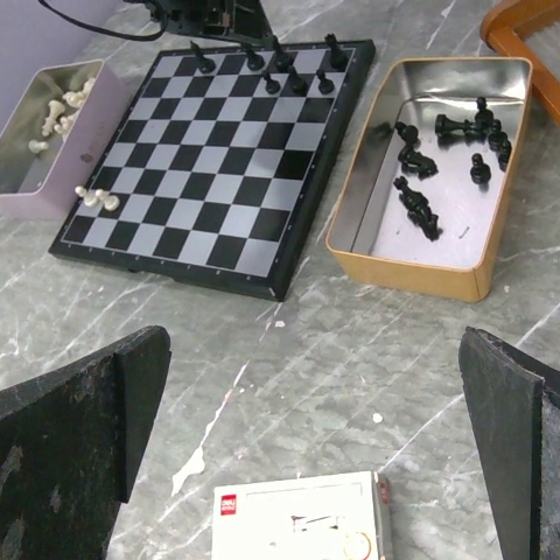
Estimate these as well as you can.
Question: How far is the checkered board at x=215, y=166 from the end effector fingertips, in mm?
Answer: 386 mm

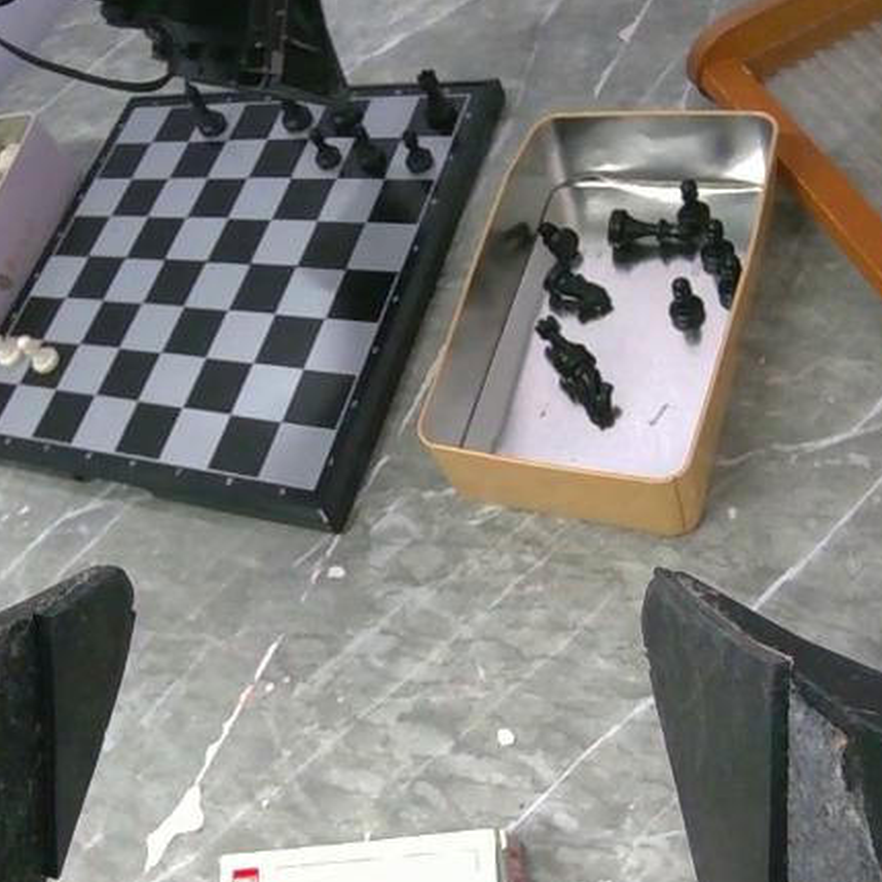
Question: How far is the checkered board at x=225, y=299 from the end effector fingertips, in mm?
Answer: 388 mm

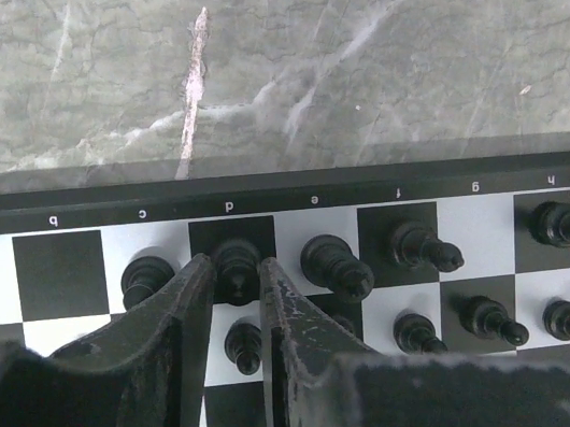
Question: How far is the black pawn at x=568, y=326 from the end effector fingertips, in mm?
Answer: 135 mm

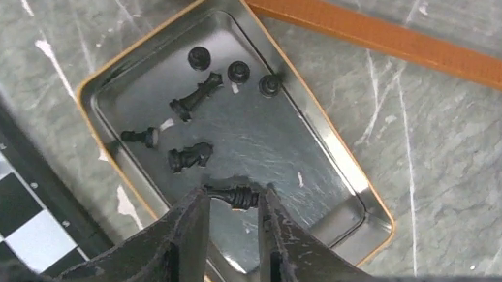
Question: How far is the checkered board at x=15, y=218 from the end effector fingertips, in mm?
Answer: 190 mm

